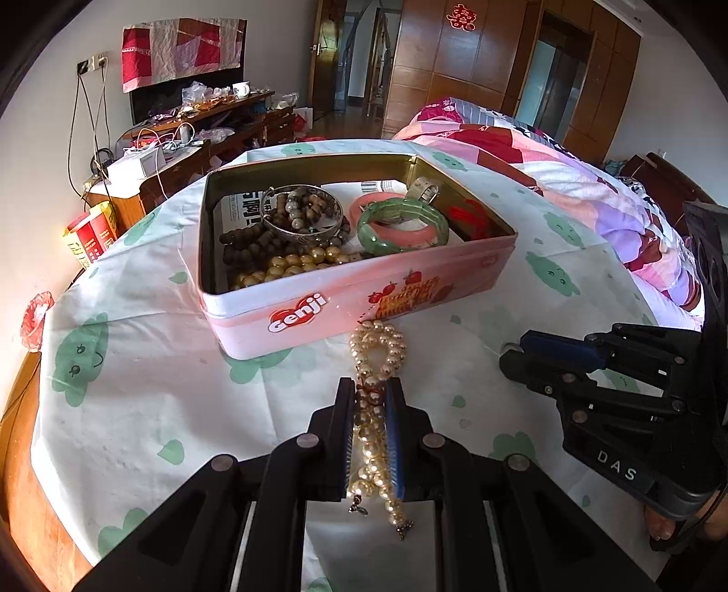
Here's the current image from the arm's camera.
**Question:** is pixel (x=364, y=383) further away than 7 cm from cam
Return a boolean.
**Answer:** true

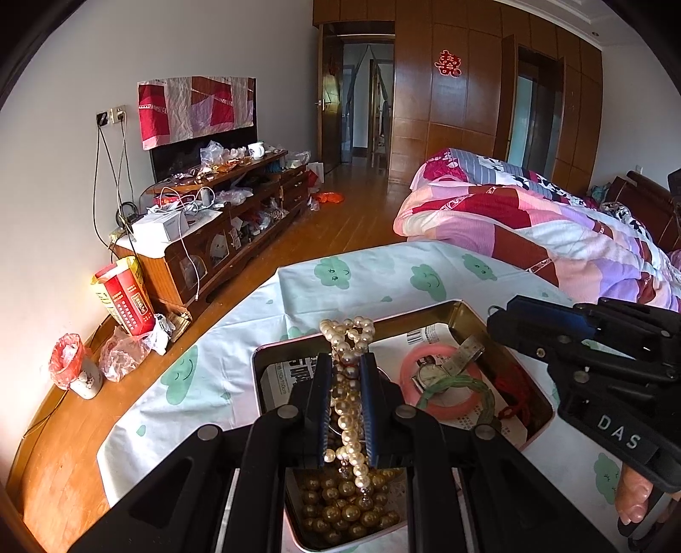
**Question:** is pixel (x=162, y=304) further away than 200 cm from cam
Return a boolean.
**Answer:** false

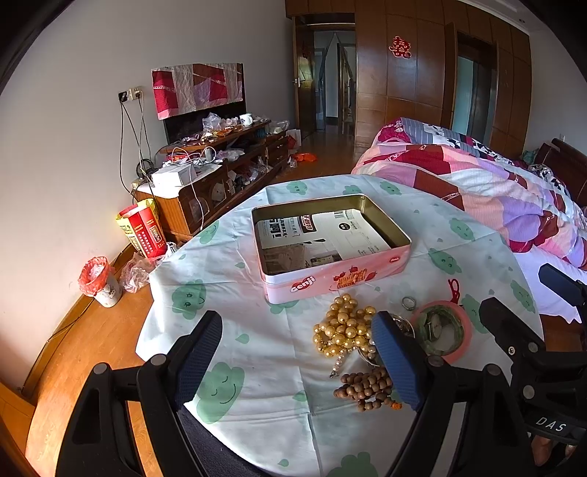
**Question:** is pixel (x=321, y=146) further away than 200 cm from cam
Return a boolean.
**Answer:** true

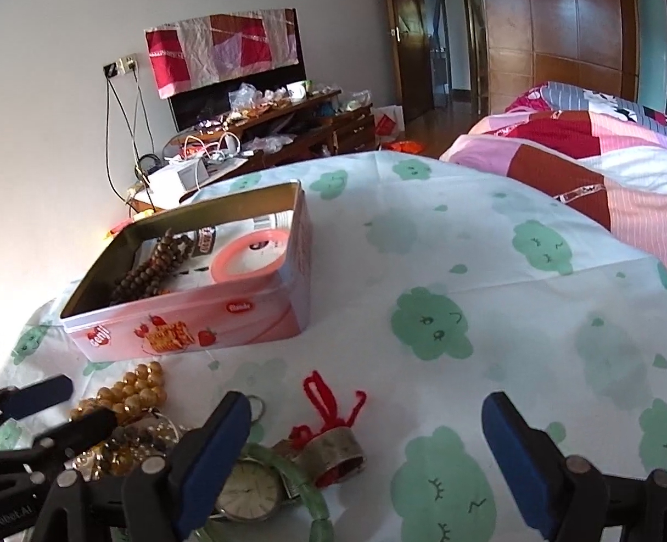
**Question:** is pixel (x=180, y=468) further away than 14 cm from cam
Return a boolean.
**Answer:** false

